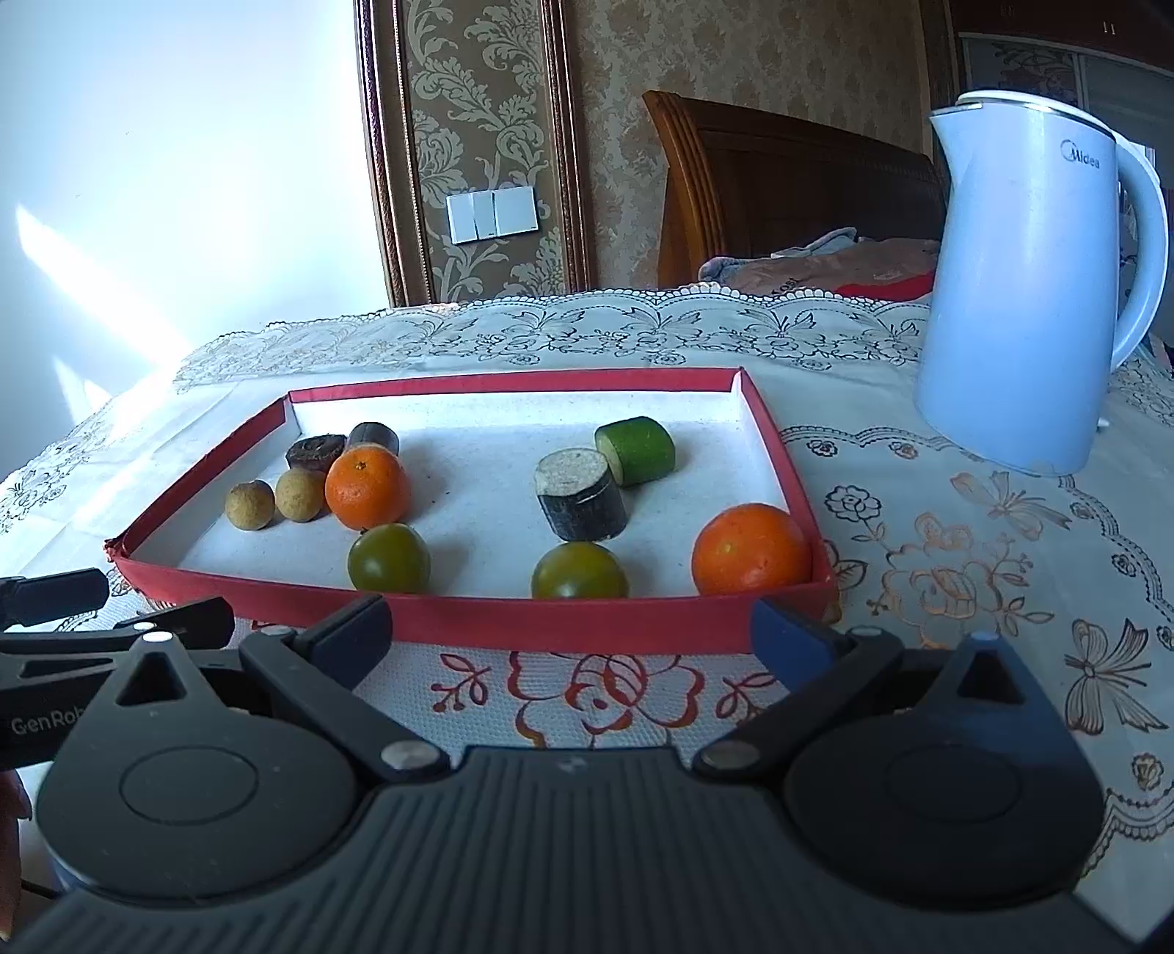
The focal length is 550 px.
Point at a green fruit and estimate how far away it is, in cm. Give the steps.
Position in the image: (577, 571)
Endpoints: (534, 570), (622, 570)
Span in the image = 622 - 534 = 88 px
Actual span ≈ 3.1 cm
Depth = focal length * actual span / span in the image = 550 * 3.1 / 88 = 19.4 cm
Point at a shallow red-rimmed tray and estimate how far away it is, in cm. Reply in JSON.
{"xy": [462, 428], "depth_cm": 34.7}
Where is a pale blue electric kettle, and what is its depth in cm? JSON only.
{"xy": [1025, 329], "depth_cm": 23.0}
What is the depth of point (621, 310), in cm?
55.9
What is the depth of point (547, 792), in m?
0.050
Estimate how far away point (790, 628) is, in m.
0.102
